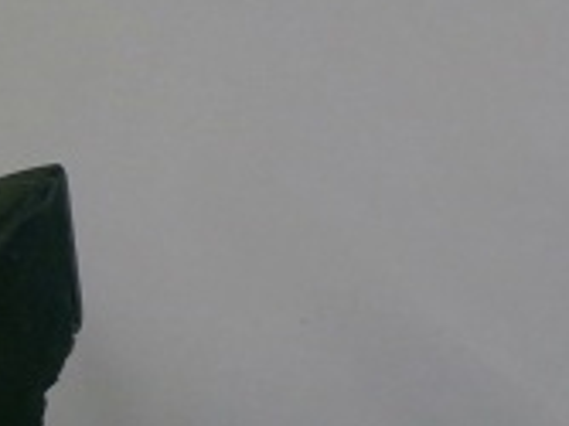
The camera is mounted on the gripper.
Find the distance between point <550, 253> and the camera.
About 219 mm
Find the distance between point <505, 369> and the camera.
About 187 mm
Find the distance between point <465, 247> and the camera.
About 212 mm
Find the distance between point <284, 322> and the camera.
About 180 mm
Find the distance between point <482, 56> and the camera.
About 284 mm
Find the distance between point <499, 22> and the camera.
About 306 mm
